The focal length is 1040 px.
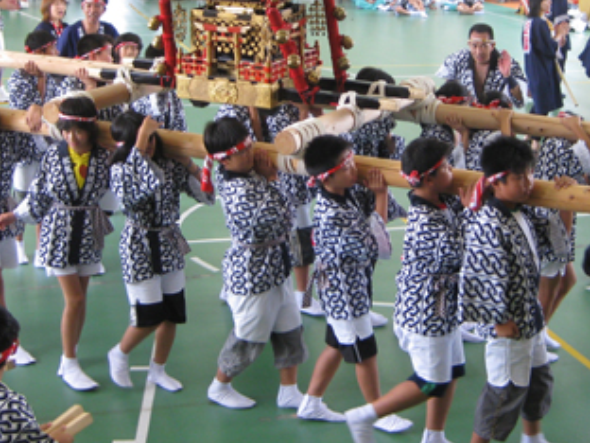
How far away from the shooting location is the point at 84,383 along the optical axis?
605 centimetres

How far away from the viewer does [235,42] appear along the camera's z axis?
518 cm

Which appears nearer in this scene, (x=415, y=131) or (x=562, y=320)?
(x=562, y=320)

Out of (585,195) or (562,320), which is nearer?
(585,195)

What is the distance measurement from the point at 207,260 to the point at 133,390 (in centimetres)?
219

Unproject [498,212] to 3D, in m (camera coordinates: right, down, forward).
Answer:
(0.90, -0.04, 4.56)

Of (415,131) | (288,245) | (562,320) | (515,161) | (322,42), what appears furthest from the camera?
(322,42)

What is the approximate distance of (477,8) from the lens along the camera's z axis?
23.8 m

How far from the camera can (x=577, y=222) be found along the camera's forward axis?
30.4 feet

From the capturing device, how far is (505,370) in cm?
474

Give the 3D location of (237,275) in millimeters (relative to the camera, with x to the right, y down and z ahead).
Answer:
(-288, 269, 5346)

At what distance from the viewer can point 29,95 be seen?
7.74 metres

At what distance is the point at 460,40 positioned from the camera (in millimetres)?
19109

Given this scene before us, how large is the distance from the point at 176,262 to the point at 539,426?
2096mm

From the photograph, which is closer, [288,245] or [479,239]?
[479,239]

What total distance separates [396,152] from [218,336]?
5.35 feet

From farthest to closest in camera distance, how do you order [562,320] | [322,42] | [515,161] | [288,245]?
1. [322,42]
2. [562,320]
3. [288,245]
4. [515,161]

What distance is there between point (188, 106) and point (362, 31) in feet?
24.7

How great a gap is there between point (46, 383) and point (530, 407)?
2764 millimetres

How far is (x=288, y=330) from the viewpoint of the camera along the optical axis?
5606mm

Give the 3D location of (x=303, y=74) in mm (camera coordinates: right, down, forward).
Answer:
(43, -749, 5294)

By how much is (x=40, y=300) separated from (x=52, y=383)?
4.37 ft

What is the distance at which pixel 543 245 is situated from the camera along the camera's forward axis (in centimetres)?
579
